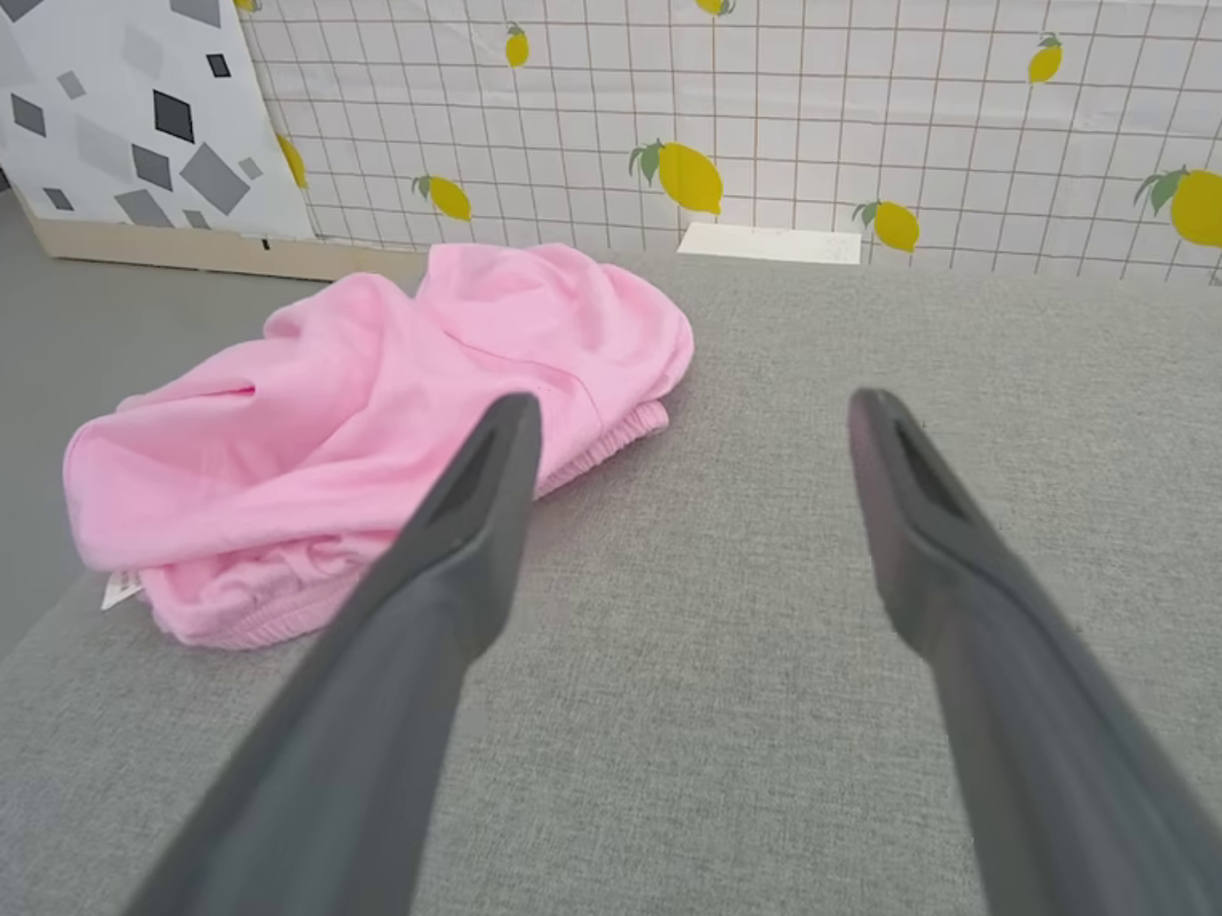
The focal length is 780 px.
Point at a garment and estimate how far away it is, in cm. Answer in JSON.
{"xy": [250, 479], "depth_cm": 26.6}
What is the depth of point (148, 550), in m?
0.244
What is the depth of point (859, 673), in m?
0.238
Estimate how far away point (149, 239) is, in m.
1.204
